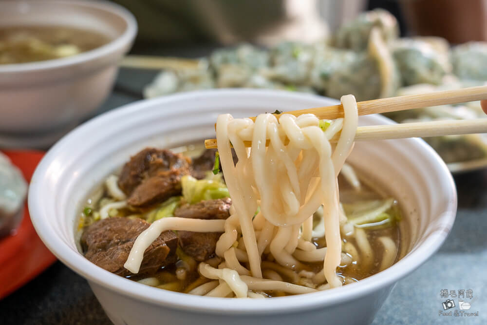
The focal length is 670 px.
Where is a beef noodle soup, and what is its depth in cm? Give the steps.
Position in the image: (244, 214)
Opposite edges: (78, 226), (397, 204)
Span in the image = √((397 − 78)² + (226 − 204)²) = 320 px
Actual span ≈ 13.6 cm
Distance = focal length × actual span ÷ span in the image = 670 × 13.6 ÷ 320 = 28.5 cm
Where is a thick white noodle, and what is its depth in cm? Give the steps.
Position in the image: (163, 227)
Opposite edges: (123, 265), (224, 220)
Span in the image = √((224 − 123)² + (265 − 220)²) = 111 px
Actual span ≈ 4.6 cm
Distance = focal length × actual span ÷ span in the image = 670 × 4.6 ÷ 111 = 27.8 cm
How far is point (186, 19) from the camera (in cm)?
66.0
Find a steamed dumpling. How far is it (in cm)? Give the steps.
Position in the image: (364, 28)
Opposite edges: (333, 42), (396, 20)
Span in the image = √((396 − 333)² + (42 − 20)²) = 67 px
Actual span ≈ 5.3 cm
Distance = focal length × actual span ÷ span in the image = 670 × 5.3 ÷ 67 = 53.0 cm
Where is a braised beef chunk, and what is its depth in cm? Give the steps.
Position in the image: (121, 242)
Opposite edges: (81, 239), (175, 252)
Span in the image = √((175 − 81)² + (252 − 239)²) = 95 px
Actual span ≈ 4.1 cm
Distance = focal length × actual span ÷ span in the image = 670 × 4.1 ÷ 95 = 28.9 cm
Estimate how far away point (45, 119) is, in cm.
39.1
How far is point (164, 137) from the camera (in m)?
0.36
